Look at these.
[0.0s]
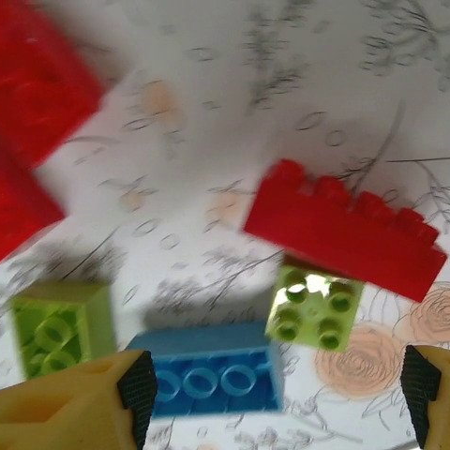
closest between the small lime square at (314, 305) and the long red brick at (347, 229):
The long red brick.
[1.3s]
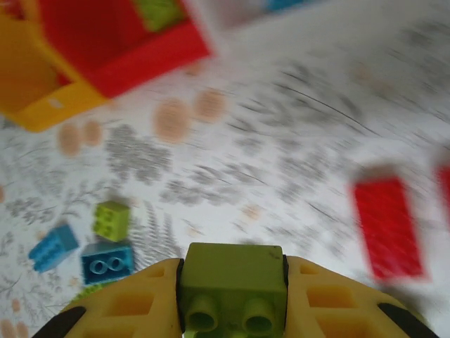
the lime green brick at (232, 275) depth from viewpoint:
8.1 cm.
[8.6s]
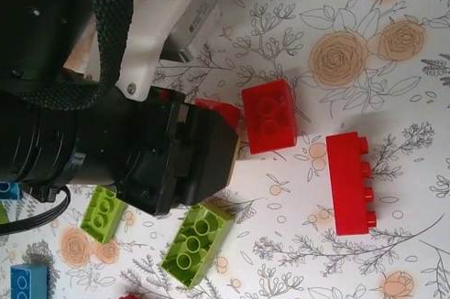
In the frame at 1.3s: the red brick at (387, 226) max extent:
6.2 cm.
